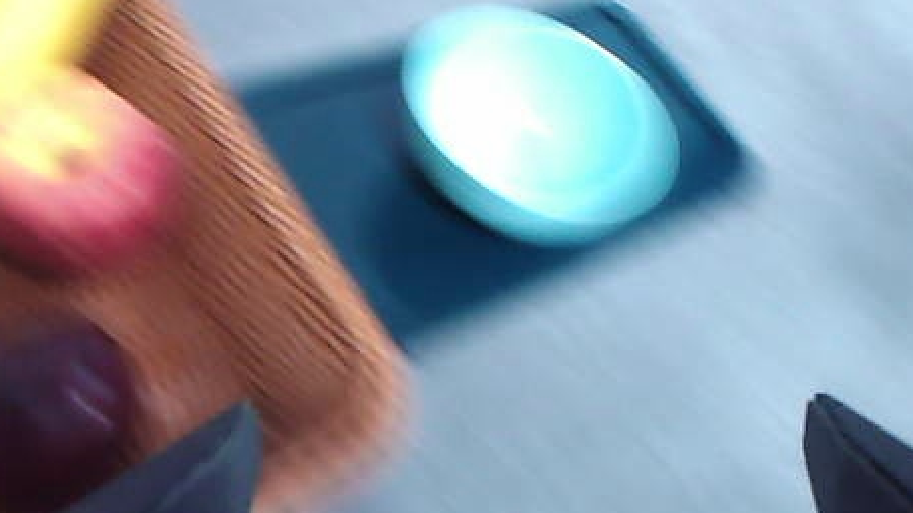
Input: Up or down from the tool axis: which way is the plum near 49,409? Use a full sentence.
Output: In the gripper's frame, the vertical direction toward the plum near 49,409 is down.
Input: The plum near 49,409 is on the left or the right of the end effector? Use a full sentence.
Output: Relative to my fingers, the plum near 49,409 is on my left.
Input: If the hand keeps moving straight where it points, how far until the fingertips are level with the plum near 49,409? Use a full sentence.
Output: Counting only the direction the gripper points, the plum near 49,409 is ahead of the jaw tips by 12.9 centimetres.
